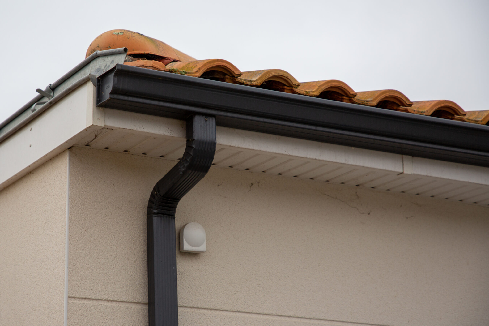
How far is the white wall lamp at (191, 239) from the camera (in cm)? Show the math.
Endpoints: (192, 222), (192, 252)
Actual span ≈ 18.1 cm
Apparent span = 252 − 222 = 30 px
Focal length ≈ 1010 px
Distance = focal length × actual span / apparent span = 1010 × 18.1 / 30 = 609.4 cm
